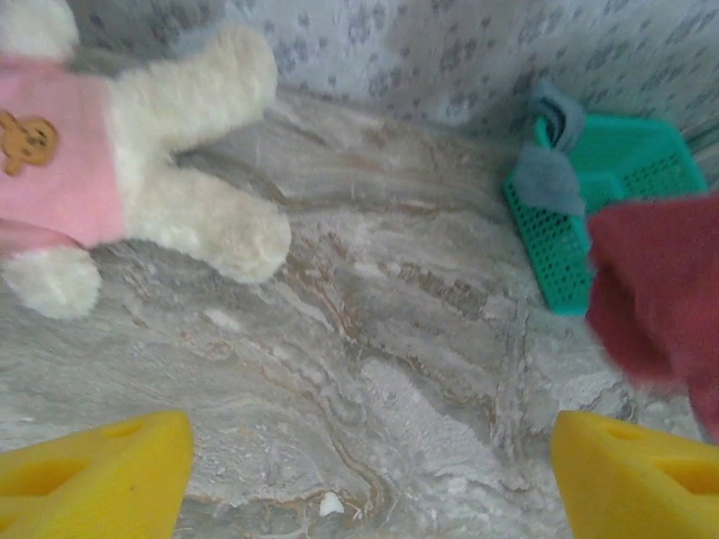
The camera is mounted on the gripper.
**Question:** sideways move needed to align with the plush doll at (91, 179)? A rough figure will do.
**Answer:** Left by 19 cm.

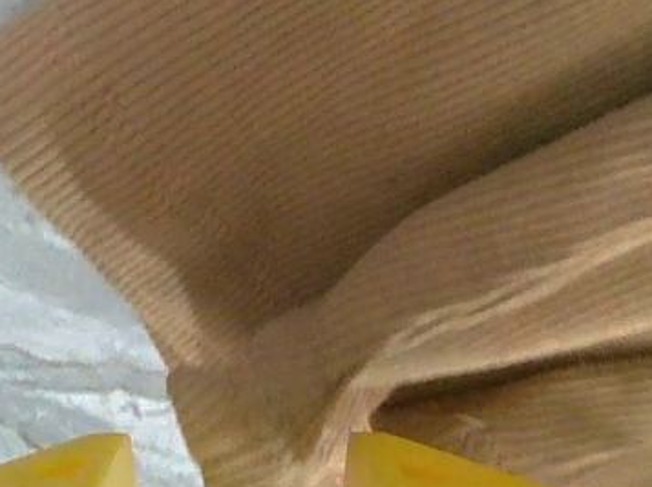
**Question:** sideways move needed to align with the ribbed tan cloth at (435, 121)? A rough figure will do.
**Answer:** Right by 3 cm.

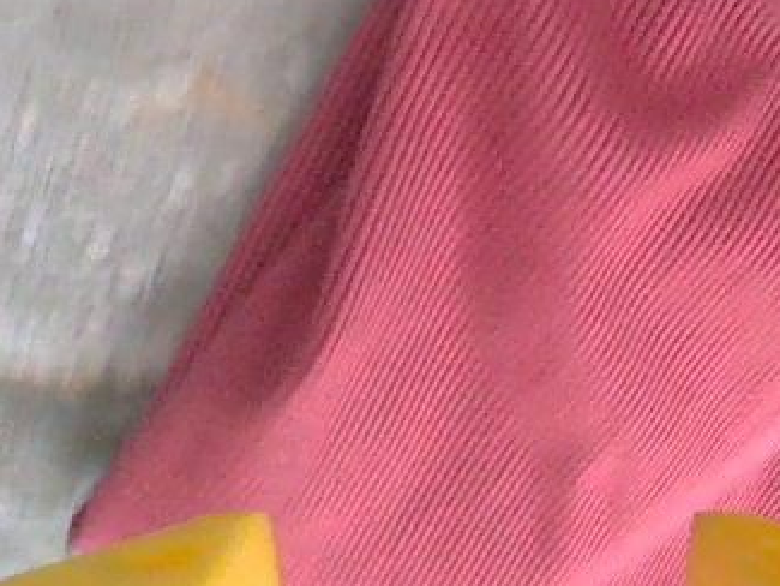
**Question:** sideways move needed to align with the red cloth at (757, 154)? A rough figure will do.
**Answer:** Right by 4 cm.

